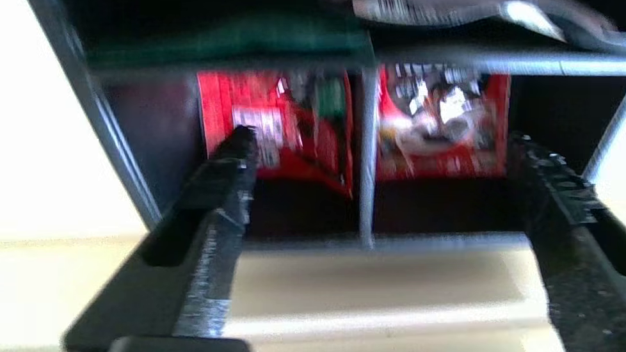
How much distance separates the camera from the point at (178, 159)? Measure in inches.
It's about 6.8 in away.
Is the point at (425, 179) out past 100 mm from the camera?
yes
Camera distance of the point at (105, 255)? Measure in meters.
Approximately 0.236 m.
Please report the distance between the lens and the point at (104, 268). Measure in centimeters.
23.5 cm.
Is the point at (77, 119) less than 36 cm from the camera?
yes
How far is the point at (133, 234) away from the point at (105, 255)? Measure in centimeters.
About 1.9 cm.
